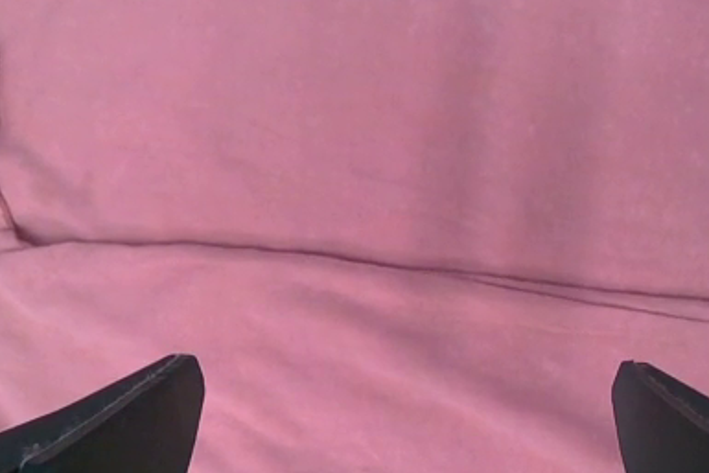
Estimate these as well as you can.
gripper axis vs the cloth at (422, 137): inside 40 millimeters?
Options: No | Yes
No
How far forward until the jaws are level with the cloth at (422, 137)?
Options: 253 millimeters | 148 millimeters
148 millimeters
